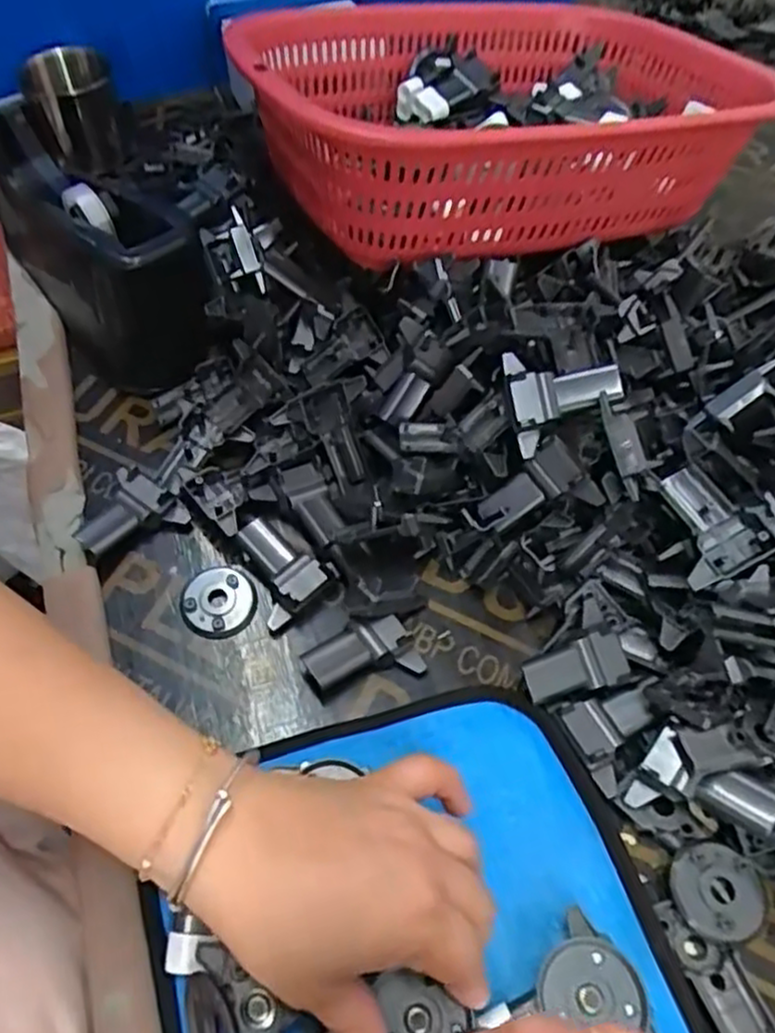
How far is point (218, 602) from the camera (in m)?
0.405
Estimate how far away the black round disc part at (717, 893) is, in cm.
33.0
